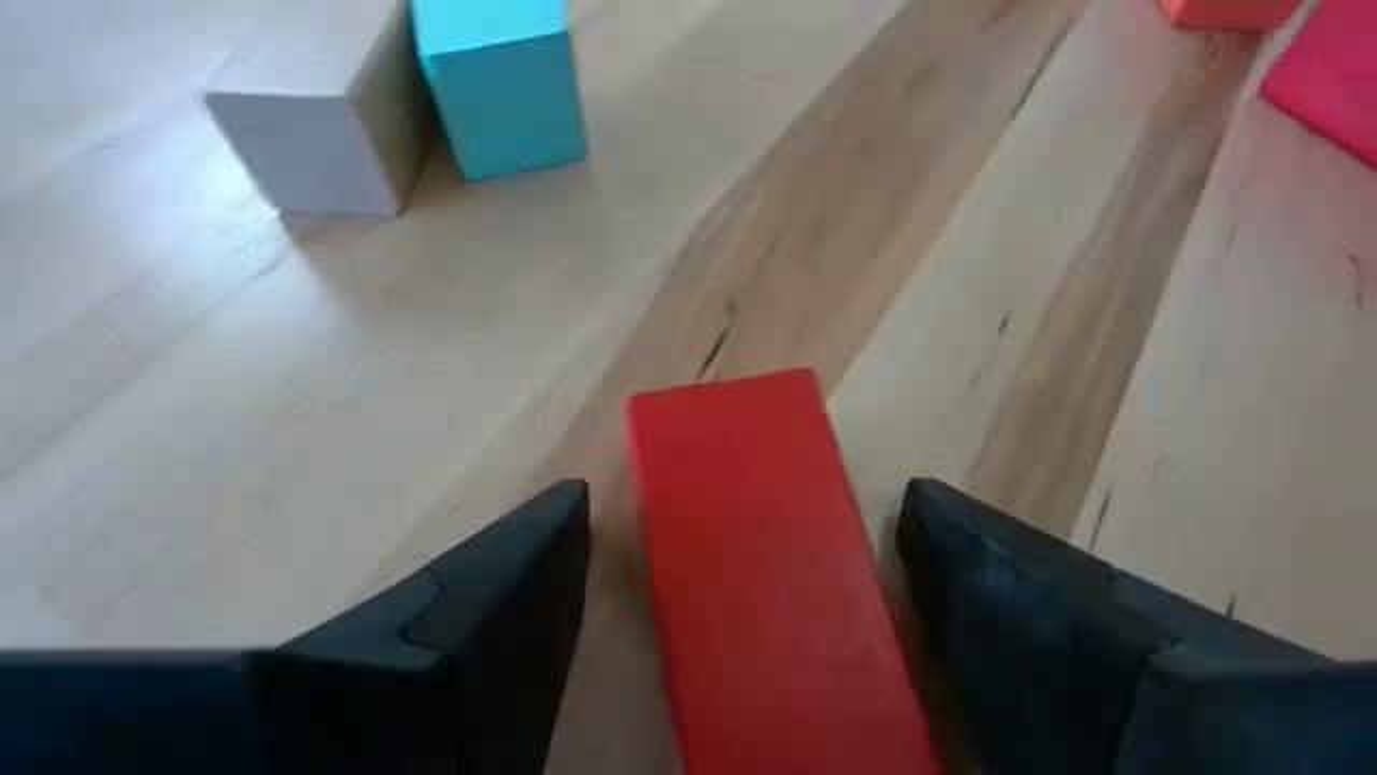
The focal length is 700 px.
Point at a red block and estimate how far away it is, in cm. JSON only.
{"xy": [786, 677], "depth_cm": 8.4}
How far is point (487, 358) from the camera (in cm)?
13.0
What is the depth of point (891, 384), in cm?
12.8
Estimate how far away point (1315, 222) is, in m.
0.152
